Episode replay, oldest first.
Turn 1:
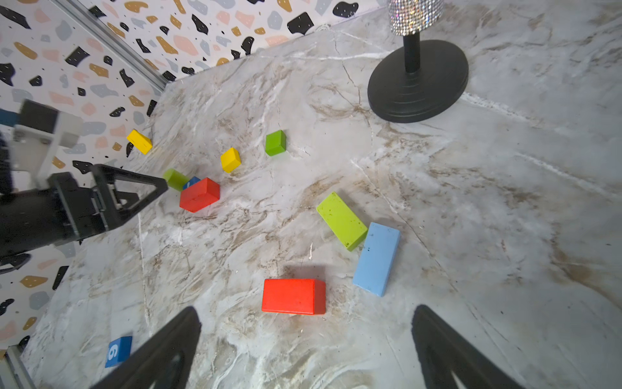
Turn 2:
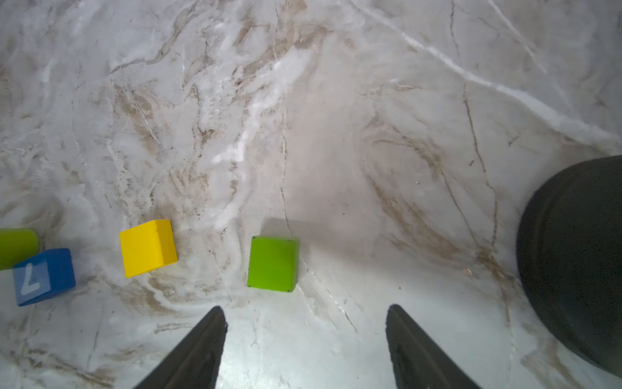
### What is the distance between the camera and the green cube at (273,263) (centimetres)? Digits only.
13.6

